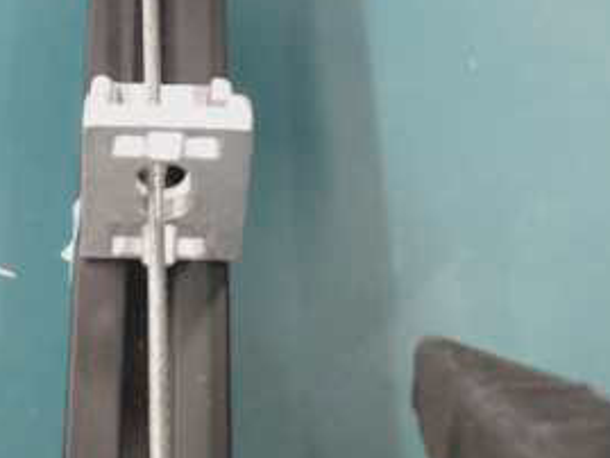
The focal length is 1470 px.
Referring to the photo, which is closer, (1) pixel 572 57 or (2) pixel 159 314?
(2) pixel 159 314

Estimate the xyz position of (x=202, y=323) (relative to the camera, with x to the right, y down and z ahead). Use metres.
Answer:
(-0.013, 0.012, 0.181)

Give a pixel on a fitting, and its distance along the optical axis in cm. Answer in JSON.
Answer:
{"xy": [164, 177], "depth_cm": 17.4}

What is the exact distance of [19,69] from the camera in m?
0.251

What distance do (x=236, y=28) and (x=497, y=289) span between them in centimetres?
6.7

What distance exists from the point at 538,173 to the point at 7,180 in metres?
0.088

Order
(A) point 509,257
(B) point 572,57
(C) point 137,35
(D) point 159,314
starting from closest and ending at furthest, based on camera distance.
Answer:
(D) point 159,314, (C) point 137,35, (A) point 509,257, (B) point 572,57

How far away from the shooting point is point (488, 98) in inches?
10.15

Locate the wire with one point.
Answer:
(155,434)

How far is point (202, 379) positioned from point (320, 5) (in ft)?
0.356

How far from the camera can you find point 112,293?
0.598 feet

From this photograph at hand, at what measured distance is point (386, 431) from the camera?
217mm

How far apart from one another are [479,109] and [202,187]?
0.094m

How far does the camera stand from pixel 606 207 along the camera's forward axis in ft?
0.809

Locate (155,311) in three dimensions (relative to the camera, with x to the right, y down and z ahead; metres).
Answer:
(-0.018, 0.010, 0.176)

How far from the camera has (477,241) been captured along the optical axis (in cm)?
24.0

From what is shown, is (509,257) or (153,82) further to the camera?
(509,257)

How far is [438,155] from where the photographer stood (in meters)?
0.249

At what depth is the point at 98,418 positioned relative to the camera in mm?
171
